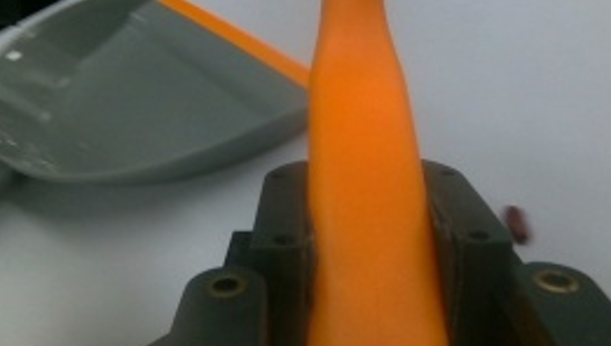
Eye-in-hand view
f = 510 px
**What's the 3D distance point (366, 244) to point (134, 246), in millimetres? Tell me briefly.**
The distance of point (366, 244) from point (134, 246) is about 168 mm.

**What's the 3D distance point (22, 188) to point (90, 61), in millimetres? Tell me briefly.**
The distance of point (22, 188) from point (90, 61) is about 98 mm.

**What's the 3D distance point (148, 101) to point (125, 38), in millimetres? Tell me briefly.**
The distance of point (148, 101) from point (125, 38) is about 70 mm.

**Between point (125, 38) and point (155, 314), which is further from where the shot was taken? Tell me briefly.**
Of point (155, 314) and point (125, 38), the one with the larger depth is point (125, 38).

